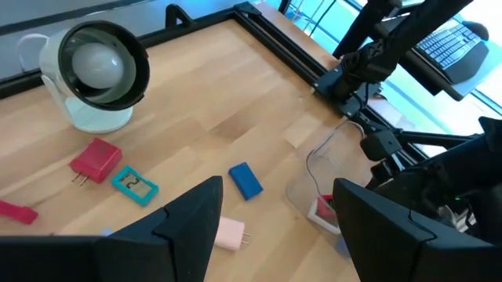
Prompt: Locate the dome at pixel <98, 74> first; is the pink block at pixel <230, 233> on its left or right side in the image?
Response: right

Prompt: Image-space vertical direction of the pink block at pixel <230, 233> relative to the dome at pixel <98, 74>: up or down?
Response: down

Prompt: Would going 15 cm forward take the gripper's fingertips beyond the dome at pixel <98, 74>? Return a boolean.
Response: false

